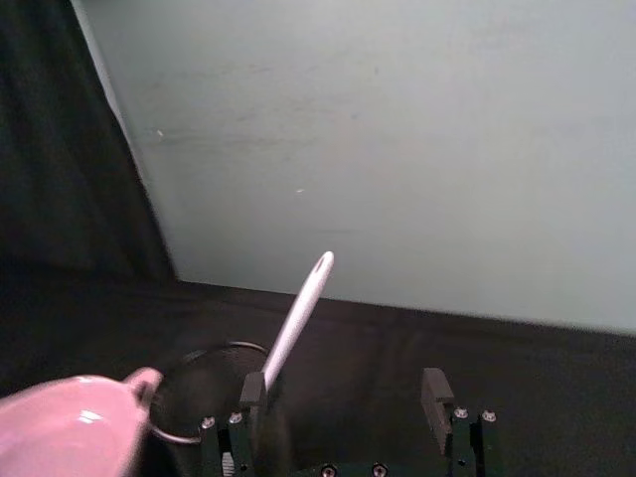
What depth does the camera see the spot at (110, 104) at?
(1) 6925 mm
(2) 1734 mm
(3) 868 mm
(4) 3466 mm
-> 3
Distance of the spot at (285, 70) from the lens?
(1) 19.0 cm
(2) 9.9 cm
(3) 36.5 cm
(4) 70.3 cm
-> 4
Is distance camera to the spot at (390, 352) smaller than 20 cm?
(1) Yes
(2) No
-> 2
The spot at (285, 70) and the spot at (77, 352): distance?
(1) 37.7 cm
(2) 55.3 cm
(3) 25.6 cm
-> 2
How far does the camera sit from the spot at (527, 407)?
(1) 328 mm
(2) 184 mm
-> 1
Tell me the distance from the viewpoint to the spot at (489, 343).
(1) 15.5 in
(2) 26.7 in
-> 1
